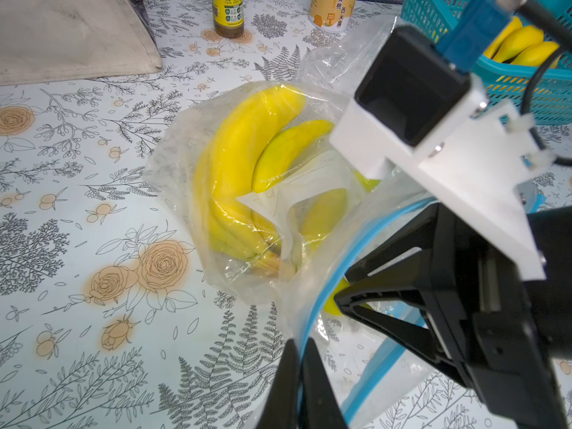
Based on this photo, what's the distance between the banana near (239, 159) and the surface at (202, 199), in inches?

Roughly 1.5 in

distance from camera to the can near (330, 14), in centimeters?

Roughly 39.3 cm

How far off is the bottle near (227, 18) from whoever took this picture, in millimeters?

Roughly 343 mm

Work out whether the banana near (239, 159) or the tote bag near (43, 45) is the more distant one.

The tote bag

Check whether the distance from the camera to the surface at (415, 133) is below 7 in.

Yes

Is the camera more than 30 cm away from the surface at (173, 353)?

No

